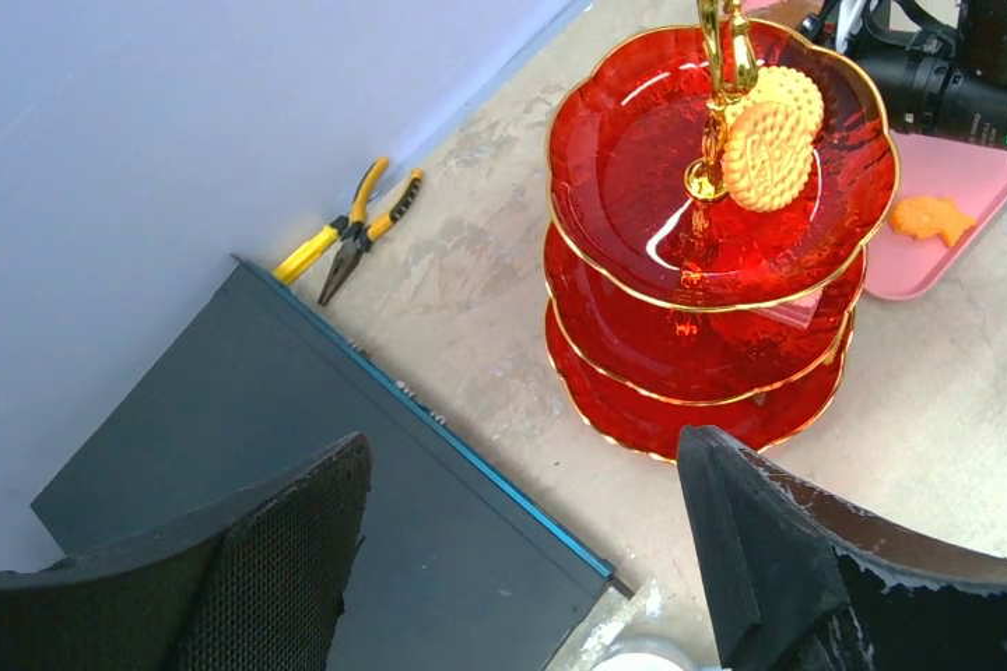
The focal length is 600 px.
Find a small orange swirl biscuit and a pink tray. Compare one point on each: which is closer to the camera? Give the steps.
Small orange swirl biscuit: at (768, 146), depth ≈ 26.5 cm
Pink tray: at (965, 174), depth ≈ 49.4 cm
Depths: 26.5 < 49.4
Closer to the camera: small orange swirl biscuit
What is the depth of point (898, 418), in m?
0.45
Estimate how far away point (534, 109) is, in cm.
60.4
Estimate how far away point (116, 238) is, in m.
0.49
